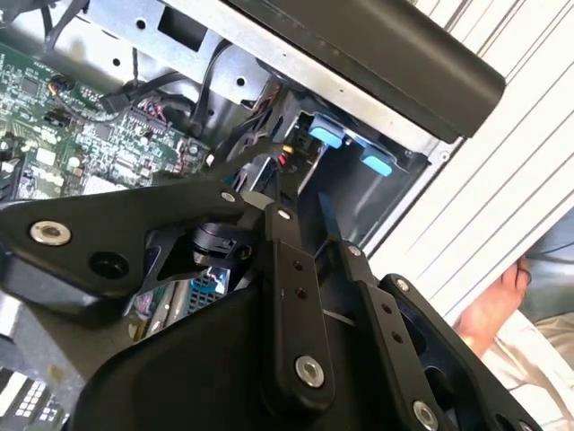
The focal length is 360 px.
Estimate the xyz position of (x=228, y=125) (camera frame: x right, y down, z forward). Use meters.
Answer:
(-0.051, -0.079, 0.315)

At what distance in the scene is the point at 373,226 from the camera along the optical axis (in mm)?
201

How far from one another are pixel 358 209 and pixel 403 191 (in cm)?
4.4

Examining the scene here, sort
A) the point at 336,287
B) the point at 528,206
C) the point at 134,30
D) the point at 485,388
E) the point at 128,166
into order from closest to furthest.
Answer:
the point at 485,388 < the point at 336,287 < the point at 134,30 < the point at 128,166 < the point at 528,206

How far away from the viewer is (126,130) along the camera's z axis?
0.980 ft

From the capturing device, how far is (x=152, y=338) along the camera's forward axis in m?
0.065

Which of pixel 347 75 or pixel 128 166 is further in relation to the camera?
pixel 128 166

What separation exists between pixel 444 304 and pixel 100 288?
1.572 feet

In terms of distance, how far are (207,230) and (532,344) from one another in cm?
71.1

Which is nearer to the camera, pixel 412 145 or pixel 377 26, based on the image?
pixel 377 26

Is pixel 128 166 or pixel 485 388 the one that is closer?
pixel 485 388

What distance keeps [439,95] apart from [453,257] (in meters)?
0.315

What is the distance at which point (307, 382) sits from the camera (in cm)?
6.2

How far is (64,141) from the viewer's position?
11.74 inches

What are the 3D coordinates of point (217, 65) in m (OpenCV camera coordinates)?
(-0.040, -0.087, 0.207)

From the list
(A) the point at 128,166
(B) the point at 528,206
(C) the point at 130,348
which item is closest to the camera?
(C) the point at 130,348

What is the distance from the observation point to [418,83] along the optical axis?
151 millimetres

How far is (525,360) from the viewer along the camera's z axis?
60.2cm

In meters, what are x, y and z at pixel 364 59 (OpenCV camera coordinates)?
(0.032, -0.063, 0.145)

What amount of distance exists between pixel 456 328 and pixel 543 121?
43.4 centimetres

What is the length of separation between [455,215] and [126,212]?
0.380 meters

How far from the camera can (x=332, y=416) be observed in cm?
6.5

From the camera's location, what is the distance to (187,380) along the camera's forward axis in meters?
0.060
